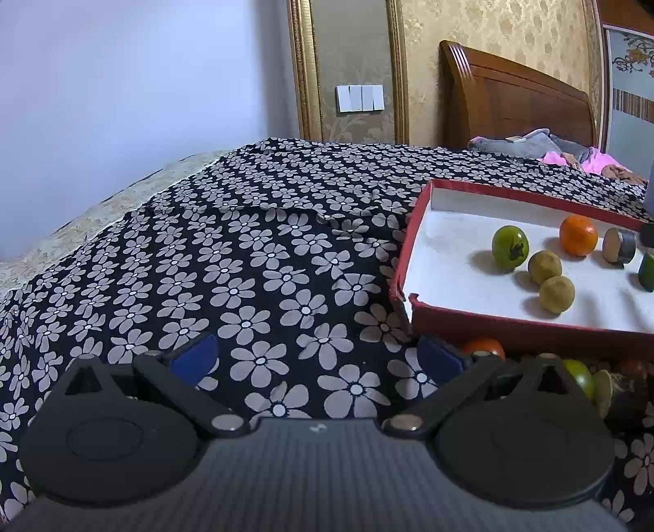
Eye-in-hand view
1. Estimate the distance from the camera to the flowered cloth near <245, 266>.
In camera coordinates, the flowered cloth near <245, 266> has a depth of 25.6 cm.
2. Determine the additional camera distance of the spot at pixel <263, 275> over the spot at pixel <565, 332>.
Depth-wise, the spot at pixel <263, 275> exceeds the spot at pixel <565, 332> by 11.9 cm.
3. distance from the green round fruit near <510, 247> to the flowered cloth near <245, 266>?
The segment joining the green round fruit near <510, 247> and the flowered cloth near <245, 266> has a length of 21.8 cm.
